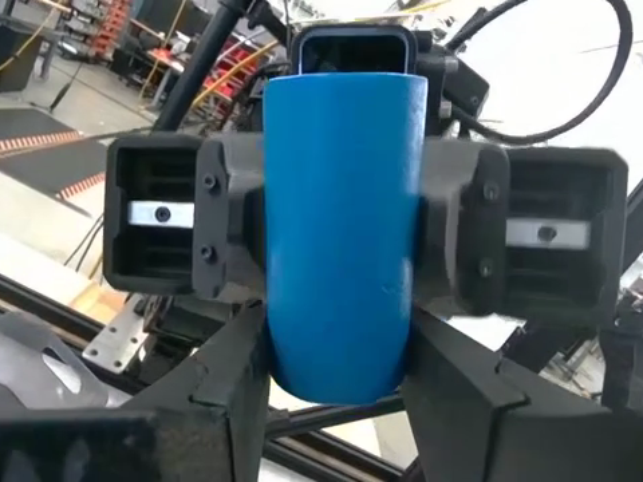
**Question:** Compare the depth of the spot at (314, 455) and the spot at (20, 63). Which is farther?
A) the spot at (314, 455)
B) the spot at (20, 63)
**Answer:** B

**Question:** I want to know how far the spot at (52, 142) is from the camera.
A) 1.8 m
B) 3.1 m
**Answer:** B

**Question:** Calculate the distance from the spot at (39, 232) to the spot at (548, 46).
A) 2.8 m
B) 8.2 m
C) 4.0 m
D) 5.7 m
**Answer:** C

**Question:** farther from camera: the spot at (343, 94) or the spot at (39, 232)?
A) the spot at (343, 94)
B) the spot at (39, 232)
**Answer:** B

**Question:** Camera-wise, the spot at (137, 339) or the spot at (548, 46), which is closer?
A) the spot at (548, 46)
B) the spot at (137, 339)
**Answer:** B

